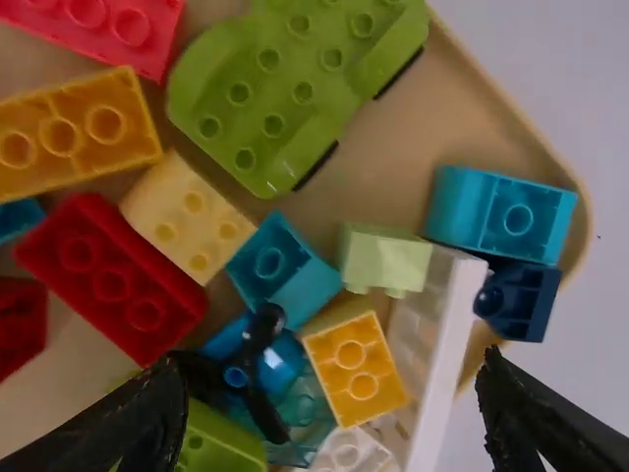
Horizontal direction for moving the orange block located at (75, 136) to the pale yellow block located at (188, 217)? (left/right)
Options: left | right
right
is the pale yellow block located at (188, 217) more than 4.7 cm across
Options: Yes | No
No
